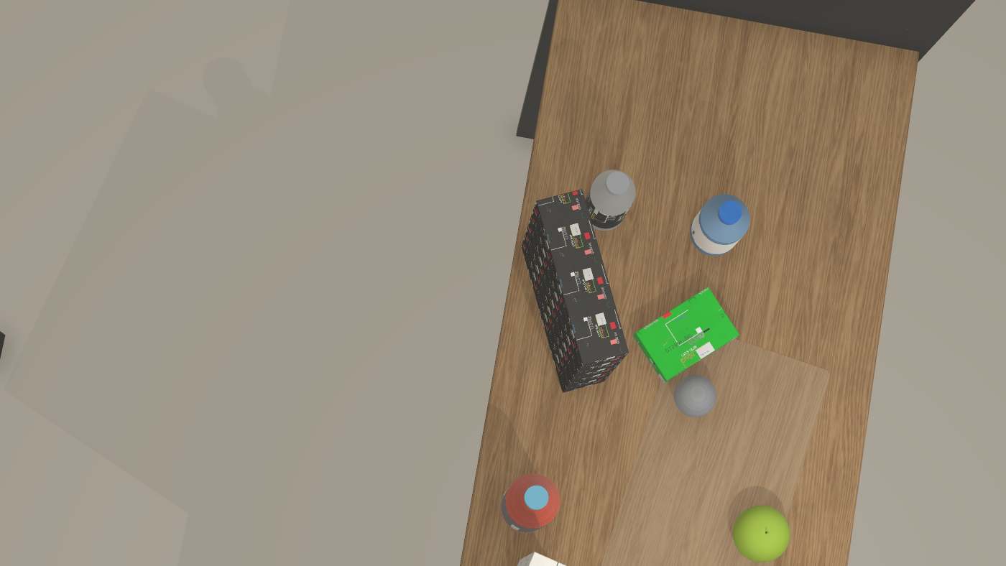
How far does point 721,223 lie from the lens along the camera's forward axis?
2.689 m

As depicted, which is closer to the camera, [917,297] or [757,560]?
[757,560]

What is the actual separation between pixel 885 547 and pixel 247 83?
1.425m

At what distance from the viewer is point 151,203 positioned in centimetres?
367.1

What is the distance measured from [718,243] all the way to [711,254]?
7.8 centimetres

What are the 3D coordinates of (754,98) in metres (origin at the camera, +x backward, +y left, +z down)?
(-2.848, -0.351, -0.259)

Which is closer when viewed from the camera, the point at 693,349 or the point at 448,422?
the point at 693,349

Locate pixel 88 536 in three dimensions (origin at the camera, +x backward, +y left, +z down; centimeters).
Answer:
(-356.6, 72.7, 44.4)

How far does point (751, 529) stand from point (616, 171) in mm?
505

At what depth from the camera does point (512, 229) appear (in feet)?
12.137

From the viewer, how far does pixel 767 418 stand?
9.091 ft

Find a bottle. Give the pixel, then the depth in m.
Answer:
[610, 199], 2.663 m

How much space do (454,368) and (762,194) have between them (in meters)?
0.979

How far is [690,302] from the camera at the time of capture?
2760 mm

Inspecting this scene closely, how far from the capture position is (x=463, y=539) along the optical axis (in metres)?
3.600

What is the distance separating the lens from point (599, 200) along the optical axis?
267.8cm

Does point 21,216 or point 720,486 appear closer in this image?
point 720,486

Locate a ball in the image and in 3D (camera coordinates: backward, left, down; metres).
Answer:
(695, 396), at (-2.714, -0.256, 0.151)

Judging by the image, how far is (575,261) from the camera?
8.172 ft
